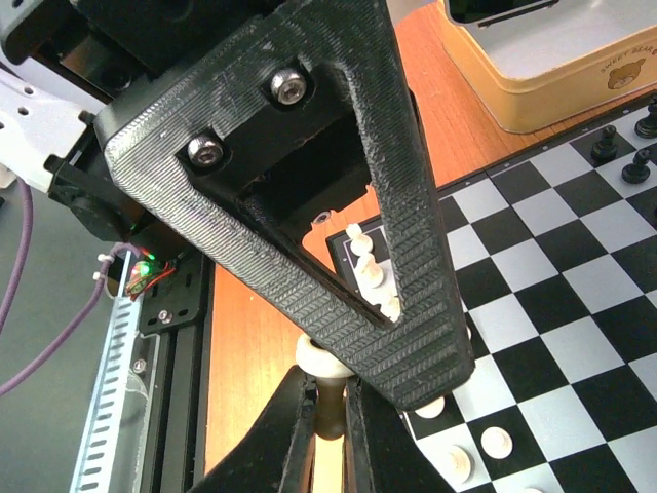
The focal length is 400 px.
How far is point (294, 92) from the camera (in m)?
0.076
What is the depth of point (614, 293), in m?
0.243
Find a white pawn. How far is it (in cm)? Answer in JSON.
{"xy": [368, 271], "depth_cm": 30.2}
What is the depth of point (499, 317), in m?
0.260
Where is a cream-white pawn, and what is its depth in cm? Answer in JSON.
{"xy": [361, 245], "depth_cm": 32.1}
